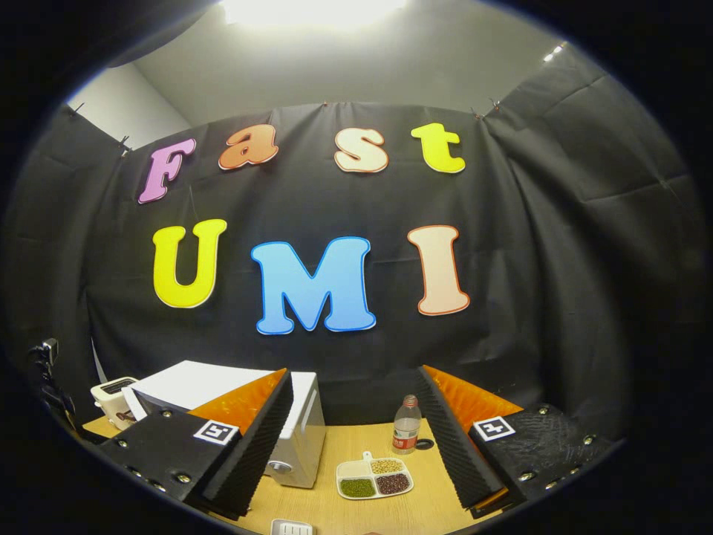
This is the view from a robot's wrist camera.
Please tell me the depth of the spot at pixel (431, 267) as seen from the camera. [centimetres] 69.2 cm
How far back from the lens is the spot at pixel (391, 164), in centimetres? 73.7 cm
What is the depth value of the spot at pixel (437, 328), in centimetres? 66.1 cm
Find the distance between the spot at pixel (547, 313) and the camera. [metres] 0.550 m
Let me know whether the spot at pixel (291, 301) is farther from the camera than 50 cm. yes
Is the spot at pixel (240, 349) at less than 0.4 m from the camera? no
